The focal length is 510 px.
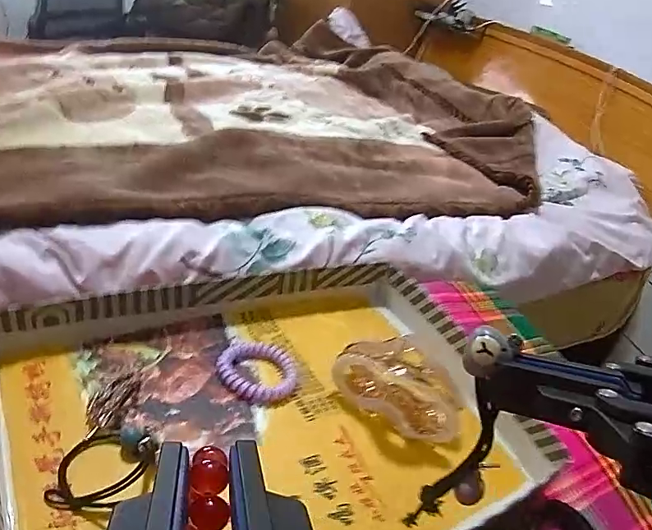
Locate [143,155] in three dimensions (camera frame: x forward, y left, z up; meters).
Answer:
(0.734, 0.275, 0.175)

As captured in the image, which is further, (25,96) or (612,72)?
(612,72)

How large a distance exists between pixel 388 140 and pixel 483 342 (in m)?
1.03

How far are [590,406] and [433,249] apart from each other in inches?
22.13

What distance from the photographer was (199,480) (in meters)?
0.10

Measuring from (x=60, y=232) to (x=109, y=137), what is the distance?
32.9cm

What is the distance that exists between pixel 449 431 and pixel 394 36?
83.15 inches

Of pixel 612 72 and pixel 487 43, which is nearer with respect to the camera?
pixel 612 72

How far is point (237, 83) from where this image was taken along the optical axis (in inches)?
51.59

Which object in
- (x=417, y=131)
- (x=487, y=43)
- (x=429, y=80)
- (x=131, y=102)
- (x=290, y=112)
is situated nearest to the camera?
(x=131, y=102)

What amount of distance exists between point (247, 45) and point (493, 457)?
7.583ft

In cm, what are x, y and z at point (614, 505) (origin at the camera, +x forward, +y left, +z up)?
(30.5, -22.9, -16.6)

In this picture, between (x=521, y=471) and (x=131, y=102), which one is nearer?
(x=521, y=471)

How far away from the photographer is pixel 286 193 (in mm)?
709

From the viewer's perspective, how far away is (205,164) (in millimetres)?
754

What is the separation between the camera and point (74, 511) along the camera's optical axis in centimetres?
20.7

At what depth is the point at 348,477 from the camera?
0.27 m

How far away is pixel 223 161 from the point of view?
0.79 meters

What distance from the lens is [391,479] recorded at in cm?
28.1

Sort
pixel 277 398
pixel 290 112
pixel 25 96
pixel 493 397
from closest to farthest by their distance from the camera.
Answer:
1. pixel 493 397
2. pixel 277 398
3. pixel 25 96
4. pixel 290 112

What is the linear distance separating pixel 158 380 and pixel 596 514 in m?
0.33

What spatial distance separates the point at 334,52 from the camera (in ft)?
6.12

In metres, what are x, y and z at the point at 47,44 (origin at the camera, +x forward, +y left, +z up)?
(1.463, 0.923, 0.815)
